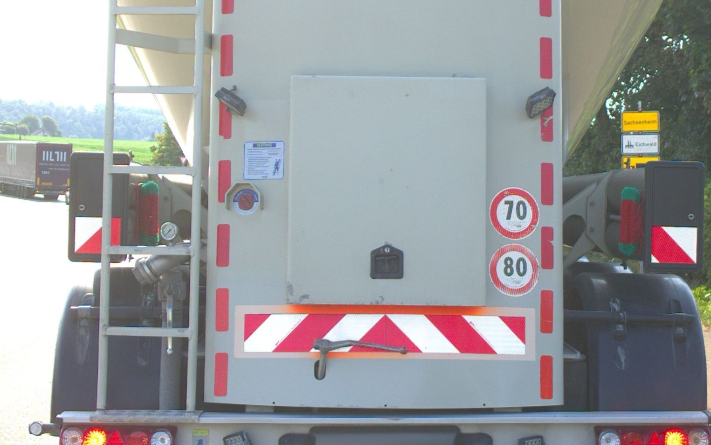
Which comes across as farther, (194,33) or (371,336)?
(194,33)

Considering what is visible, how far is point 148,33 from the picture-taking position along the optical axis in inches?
258

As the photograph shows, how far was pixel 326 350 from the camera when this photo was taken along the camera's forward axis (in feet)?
19.3

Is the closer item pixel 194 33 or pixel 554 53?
pixel 554 53

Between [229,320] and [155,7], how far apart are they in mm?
1500

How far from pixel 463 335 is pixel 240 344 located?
859mm

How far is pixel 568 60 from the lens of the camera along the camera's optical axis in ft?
20.4

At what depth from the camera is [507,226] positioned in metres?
5.94

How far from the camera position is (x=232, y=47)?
20.2 ft

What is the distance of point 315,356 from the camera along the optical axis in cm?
590

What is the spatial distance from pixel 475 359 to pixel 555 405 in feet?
1.15

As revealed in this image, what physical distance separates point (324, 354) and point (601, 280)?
7.40ft

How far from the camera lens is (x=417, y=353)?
19.1ft

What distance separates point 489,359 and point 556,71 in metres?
1.13

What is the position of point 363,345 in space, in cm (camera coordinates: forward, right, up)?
(586, 3, -45)

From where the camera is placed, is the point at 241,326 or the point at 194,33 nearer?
the point at 241,326

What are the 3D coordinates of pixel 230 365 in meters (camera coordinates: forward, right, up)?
(5.94, -0.47, -0.53)

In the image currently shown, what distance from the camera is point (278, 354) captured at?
19.2 feet

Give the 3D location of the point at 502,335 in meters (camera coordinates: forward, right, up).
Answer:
(5.89, 0.54, -0.42)

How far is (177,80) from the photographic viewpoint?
278 inches

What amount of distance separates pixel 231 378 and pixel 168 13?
164 cm
